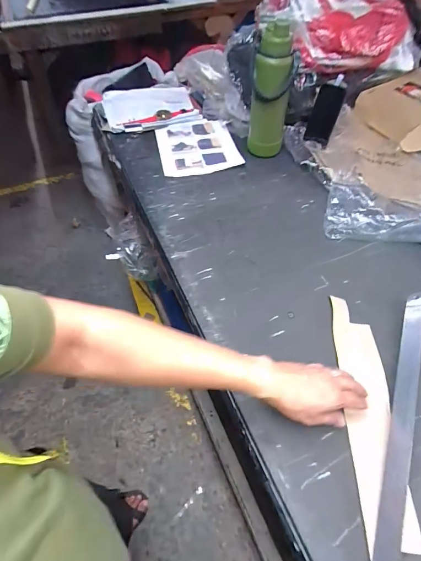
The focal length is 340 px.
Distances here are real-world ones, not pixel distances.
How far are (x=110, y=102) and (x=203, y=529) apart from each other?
145.9 cm

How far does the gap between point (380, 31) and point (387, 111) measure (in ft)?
0.72

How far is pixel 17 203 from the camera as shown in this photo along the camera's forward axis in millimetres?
2431

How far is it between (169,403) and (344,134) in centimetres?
115.8

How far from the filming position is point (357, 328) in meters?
0.60

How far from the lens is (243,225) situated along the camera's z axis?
75.5 centimetres

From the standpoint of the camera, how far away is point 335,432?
49.0cm

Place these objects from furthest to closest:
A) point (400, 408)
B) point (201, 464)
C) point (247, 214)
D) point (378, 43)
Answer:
1. point (201, 464)
2. point (378, 43)
3. point (247, 214)
4. point (400, 408)

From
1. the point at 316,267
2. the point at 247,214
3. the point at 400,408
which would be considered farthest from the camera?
the point at 247,214

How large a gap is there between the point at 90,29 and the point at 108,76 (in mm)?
1202

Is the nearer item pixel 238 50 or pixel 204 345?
pixel 204 345

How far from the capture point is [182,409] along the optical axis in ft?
4.45

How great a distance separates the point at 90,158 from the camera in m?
1.38

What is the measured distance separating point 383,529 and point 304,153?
0.83 m

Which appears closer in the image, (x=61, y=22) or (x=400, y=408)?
(x=400, y=408)

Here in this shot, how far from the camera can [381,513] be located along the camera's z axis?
0.41 meters

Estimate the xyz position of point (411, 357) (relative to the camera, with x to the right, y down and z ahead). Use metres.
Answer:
(0.309, 0.118, 0.515)

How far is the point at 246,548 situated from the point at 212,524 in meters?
0.12

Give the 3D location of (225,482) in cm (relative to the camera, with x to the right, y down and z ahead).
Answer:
(5.2, 72.1, 119.7)

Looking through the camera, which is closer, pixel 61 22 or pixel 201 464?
pixel 201 464

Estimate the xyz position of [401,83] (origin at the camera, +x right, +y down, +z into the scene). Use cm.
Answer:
(60.3, -62.0, 105.5)

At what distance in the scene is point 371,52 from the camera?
98.3 cm

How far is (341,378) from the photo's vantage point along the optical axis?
1.552ft
